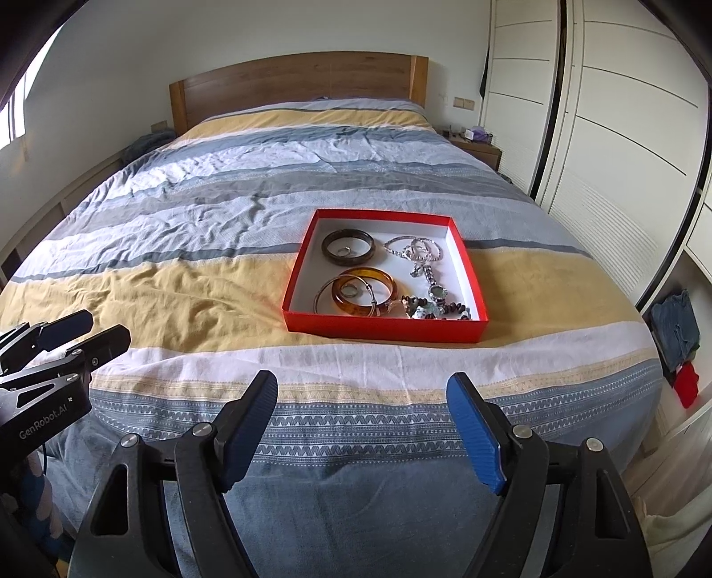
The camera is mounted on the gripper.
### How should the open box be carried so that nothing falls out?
Keep it level and upright

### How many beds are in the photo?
There is one bed.

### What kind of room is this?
A bedroom

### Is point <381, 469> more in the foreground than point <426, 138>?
Yes.

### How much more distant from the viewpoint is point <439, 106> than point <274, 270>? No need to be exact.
1.25 m.

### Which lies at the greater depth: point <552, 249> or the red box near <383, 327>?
Point <552, 249>.

